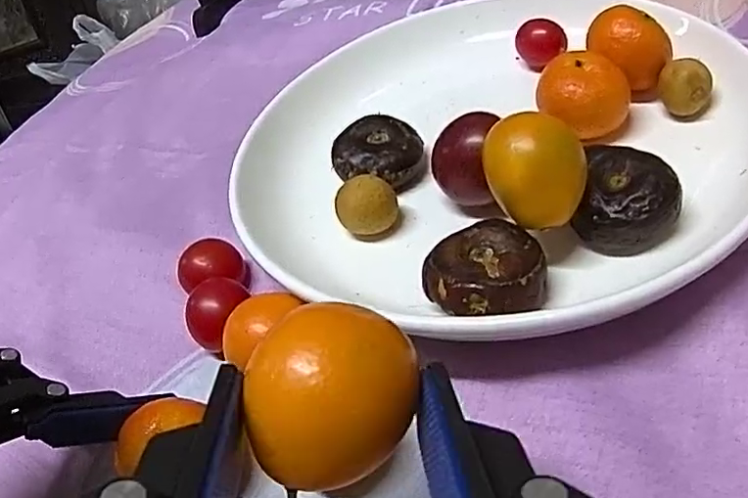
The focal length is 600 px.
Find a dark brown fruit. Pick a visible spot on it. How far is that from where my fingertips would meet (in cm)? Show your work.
Where the fingertips would meet: at (342, 396), depth: about 12.9 cm
Dark brown fruit: at (489, 267), depth: about 18.6 cm
Ahead = object depth - fingertip depth = 18.6 - 12.9 = 5.7 cm
Right of the fingertips: about 4.7 cm
Down from the fingertips: about -2.5 cm
Total distance = sqrt(ahead^2 + right^2 + down^2) = sqrt(5.7^2 + 4.7^2 + (-2.5)^2) = 7.8 cm
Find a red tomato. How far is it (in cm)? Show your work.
Position in the image: (210, 302)
Opposite edges: (195, 341), (228, 278)
Apparent size = sqrt((228 - 195)^2 + (341 - 278)^2) = 71 px
True size: about 2.9 cm
Depth = focal length * true size / apparent size = 600 * 2.9 / 71 = 24.5 cm
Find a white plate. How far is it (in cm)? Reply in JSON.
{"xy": [440, 65], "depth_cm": 34.3}
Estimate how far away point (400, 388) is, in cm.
11.5
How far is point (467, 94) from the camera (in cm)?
31.9
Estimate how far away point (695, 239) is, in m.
0.19
